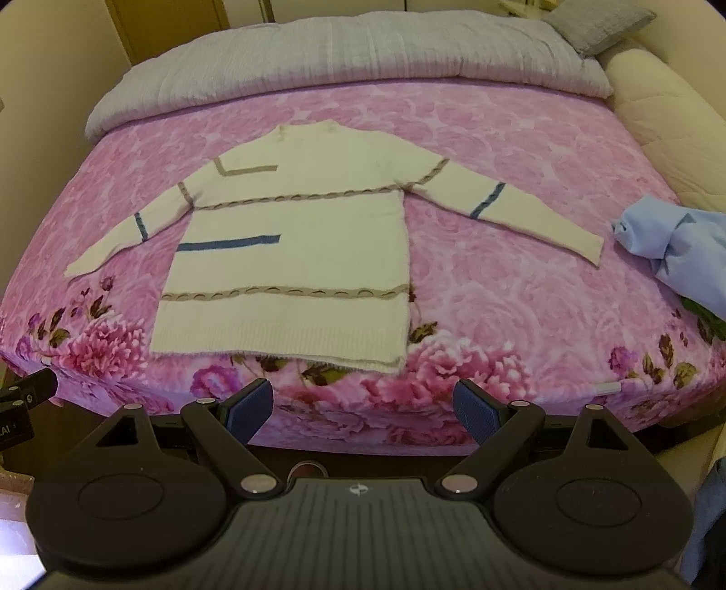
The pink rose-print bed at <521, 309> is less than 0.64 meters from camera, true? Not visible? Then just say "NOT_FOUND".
yes

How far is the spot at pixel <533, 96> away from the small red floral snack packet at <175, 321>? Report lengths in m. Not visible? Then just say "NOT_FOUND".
NOT_FOUND

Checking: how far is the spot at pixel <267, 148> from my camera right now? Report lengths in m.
0.746

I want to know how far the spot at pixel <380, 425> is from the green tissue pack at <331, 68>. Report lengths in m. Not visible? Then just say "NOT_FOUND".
NOT_FOUND

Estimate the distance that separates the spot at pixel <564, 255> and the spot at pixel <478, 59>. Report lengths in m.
0.710

